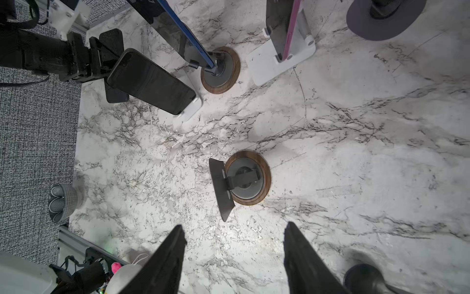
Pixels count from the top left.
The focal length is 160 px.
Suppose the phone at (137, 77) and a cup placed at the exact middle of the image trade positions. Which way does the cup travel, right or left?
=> left
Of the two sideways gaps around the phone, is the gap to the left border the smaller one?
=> yes
